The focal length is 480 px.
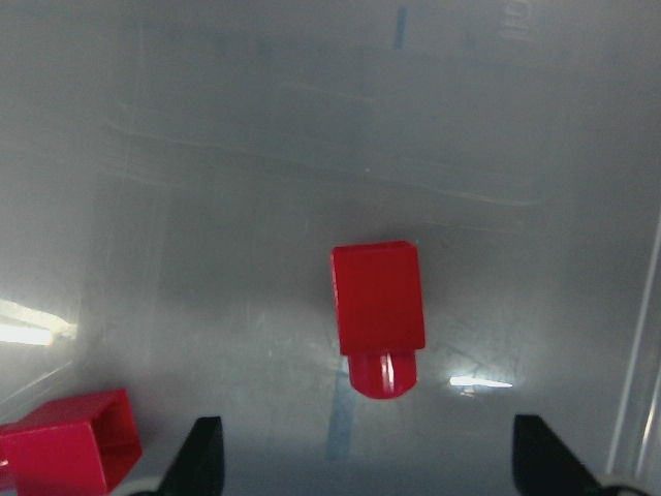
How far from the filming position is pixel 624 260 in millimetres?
202

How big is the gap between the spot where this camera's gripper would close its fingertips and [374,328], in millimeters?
31

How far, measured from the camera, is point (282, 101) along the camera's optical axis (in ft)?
0.65

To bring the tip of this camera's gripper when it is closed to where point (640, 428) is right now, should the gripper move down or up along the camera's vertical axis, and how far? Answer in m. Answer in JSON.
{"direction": "down", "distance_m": 0.021}

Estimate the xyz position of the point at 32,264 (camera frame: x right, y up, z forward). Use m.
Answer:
(-0.130, -0.007, 0.204)

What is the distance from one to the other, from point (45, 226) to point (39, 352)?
0.181 feet

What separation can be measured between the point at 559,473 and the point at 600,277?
0.372 feet

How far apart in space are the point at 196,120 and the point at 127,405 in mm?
124

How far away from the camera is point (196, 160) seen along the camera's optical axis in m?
0.20

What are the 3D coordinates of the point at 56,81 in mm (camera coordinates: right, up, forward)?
(-116, 69, 197)

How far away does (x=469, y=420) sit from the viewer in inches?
8.23

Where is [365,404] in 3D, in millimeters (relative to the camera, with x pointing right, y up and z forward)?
(13, -69, 209)

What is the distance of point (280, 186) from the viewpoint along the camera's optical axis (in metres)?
0.20

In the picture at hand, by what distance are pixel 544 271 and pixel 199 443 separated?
152 millimetres

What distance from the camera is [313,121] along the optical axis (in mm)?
198

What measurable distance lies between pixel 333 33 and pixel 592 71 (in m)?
0.11

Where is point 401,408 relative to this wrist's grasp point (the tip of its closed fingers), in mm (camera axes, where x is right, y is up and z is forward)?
(17, -12, 48)

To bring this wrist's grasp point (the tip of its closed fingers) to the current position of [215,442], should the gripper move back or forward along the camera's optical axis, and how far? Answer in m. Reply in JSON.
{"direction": "back", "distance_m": 0.025}

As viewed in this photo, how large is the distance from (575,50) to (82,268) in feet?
0.74

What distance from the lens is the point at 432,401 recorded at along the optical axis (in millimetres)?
208

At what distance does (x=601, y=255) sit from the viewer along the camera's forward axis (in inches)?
7.97

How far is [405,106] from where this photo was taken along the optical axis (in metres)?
0.20
